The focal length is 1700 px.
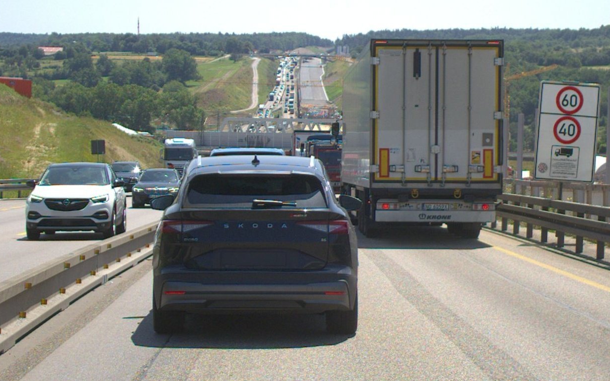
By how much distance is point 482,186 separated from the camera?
33.0 metres

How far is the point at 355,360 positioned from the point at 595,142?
72.4 ft

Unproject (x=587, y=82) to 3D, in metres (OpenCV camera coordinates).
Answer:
(5.70, -2.16, 34.48)

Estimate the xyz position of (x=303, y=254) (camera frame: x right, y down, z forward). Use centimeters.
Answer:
(-1, 52, 1409)

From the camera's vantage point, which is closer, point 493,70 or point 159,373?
point 159,373

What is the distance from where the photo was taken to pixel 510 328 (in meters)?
16.2

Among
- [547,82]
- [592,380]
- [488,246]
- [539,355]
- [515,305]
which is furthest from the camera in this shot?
[547,82]

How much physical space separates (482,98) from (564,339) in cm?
1803

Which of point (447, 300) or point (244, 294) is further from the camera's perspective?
point (447, 300)

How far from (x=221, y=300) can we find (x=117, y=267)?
863 cm

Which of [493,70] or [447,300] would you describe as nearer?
[447,300]

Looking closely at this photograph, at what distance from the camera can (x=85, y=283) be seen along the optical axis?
62.3 ft

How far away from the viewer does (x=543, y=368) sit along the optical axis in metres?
13.0

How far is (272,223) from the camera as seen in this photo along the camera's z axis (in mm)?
13900

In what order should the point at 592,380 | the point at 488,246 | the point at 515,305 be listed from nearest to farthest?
the point at 592,380, the point at 515,305, the point at 488,246

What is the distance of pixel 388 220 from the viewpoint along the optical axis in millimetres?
35462

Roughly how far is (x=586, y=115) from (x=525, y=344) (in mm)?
20446

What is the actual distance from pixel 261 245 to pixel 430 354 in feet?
5.39

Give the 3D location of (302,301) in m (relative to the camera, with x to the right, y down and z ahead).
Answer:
(-0.02, 0.91, 14.03)

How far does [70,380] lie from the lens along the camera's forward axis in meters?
12.0

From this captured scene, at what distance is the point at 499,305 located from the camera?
62.1 ft

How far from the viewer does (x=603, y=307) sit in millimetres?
18749

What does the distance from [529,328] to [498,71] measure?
1705cm
